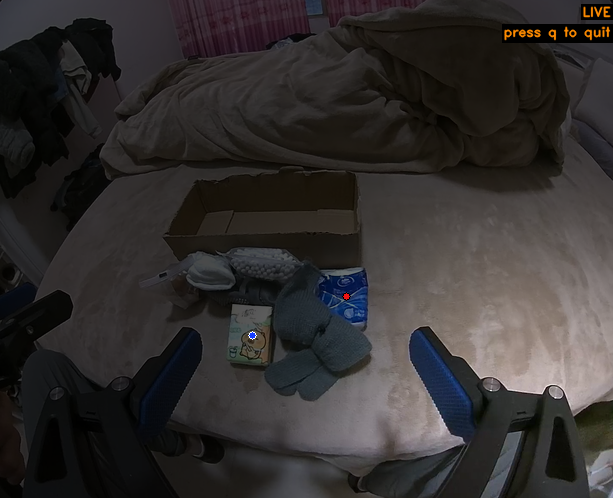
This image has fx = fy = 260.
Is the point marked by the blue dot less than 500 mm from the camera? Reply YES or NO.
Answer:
YES
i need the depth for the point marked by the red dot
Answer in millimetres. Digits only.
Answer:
278
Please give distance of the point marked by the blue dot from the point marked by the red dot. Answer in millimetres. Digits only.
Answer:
107
